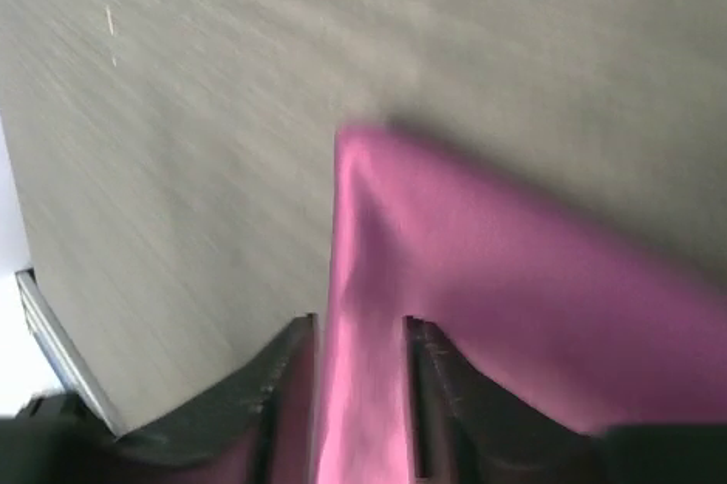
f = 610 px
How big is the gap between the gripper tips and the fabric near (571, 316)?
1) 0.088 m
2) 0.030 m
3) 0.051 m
3)
